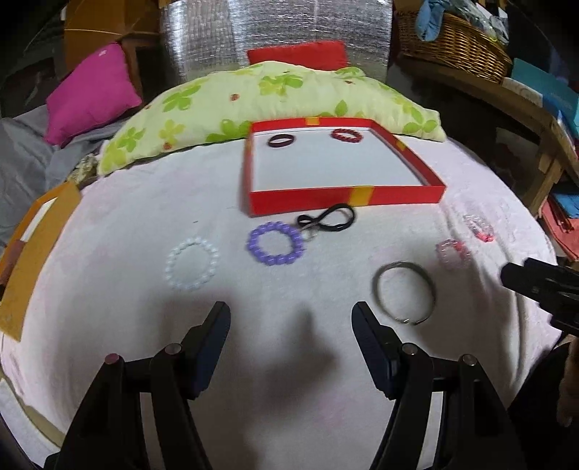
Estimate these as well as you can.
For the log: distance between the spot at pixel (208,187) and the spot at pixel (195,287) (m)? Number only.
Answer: 0.168
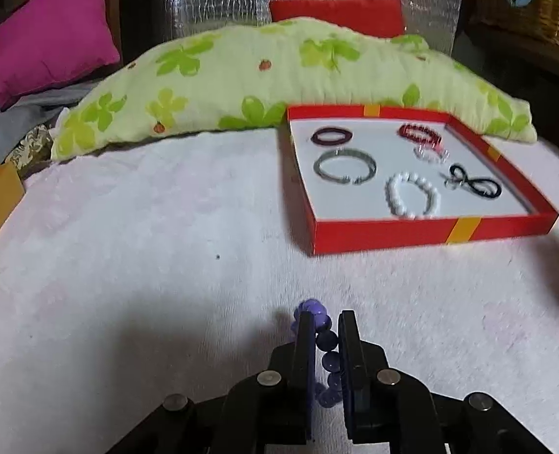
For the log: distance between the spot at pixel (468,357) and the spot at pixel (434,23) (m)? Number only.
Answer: 1.054
